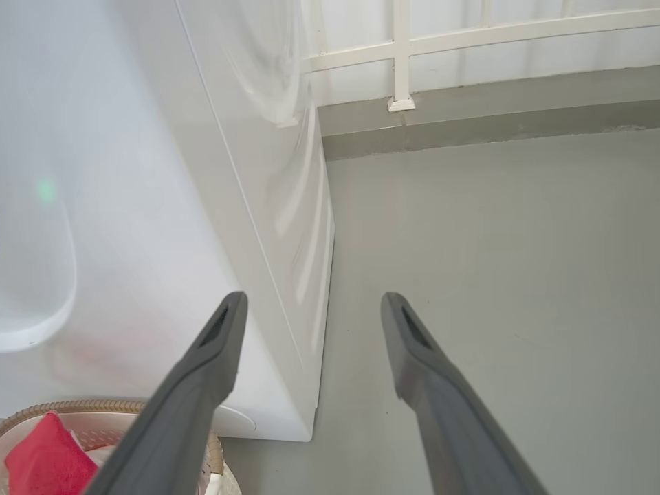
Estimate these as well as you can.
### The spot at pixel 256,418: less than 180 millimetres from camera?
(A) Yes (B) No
(B) No

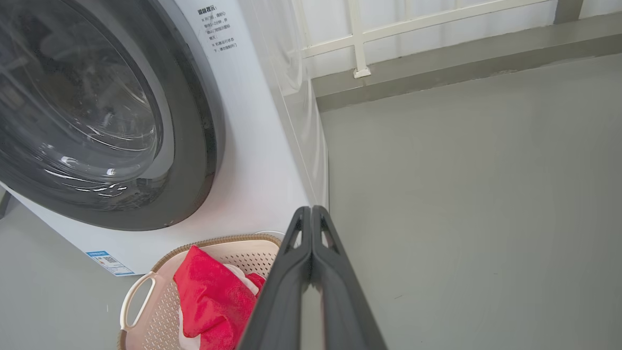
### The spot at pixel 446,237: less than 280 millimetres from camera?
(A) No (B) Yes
(A) No

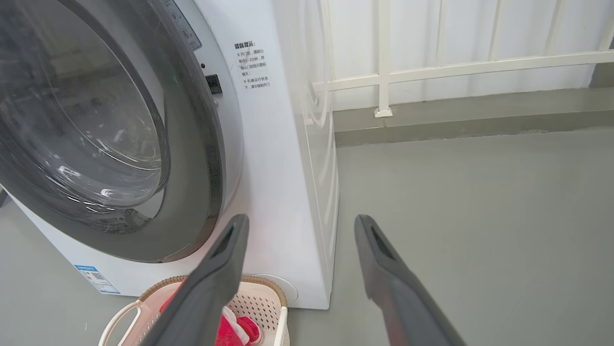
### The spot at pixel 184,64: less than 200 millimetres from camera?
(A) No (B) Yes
(A) No

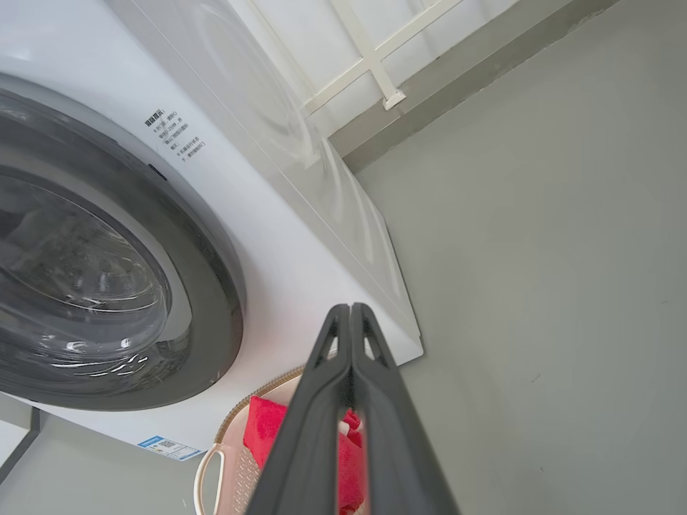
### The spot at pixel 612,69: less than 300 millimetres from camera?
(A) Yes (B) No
(B) No

